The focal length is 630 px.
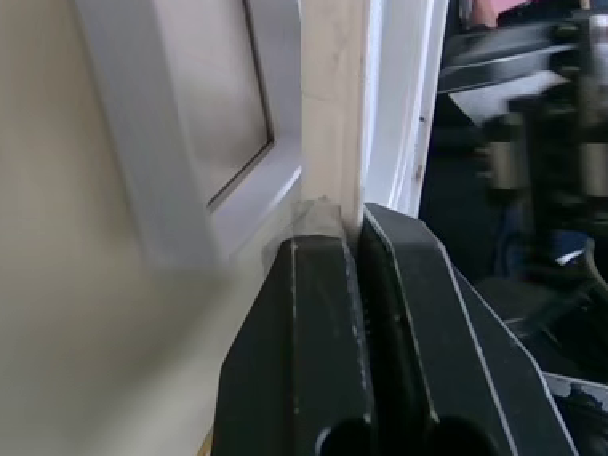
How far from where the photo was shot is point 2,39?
96 mm

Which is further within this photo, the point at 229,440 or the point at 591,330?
the point at 591,330

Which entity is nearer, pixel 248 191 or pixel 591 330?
pixel 248 191

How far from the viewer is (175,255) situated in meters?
0.140

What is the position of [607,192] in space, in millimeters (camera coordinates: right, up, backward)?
(103, 12, -217)

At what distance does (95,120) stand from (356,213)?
0.061 meters

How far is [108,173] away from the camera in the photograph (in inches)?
4.92

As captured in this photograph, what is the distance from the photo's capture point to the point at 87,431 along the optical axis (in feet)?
0.396

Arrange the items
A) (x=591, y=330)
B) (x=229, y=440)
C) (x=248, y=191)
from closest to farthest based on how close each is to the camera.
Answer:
(x=229, y=440) < (x=248, y=191) < (x=591, y=330)

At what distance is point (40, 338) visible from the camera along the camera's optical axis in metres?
0.109

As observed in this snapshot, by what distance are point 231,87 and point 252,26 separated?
23mm

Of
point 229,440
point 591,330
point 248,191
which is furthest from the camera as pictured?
point 591,330

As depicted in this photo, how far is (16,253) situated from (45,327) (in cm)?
1.5

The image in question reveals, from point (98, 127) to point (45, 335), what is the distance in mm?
40

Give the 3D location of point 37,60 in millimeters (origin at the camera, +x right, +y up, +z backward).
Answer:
(-45, 29, -104)

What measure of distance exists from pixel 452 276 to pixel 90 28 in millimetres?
83

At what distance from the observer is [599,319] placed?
1.103 ft

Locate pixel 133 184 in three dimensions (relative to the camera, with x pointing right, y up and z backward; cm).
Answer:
(-3.6, 0.9, -13.1)

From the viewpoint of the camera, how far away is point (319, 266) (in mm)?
73

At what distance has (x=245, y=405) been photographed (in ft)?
0.206

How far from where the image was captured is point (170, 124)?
125 mm

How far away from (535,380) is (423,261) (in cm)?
1.7
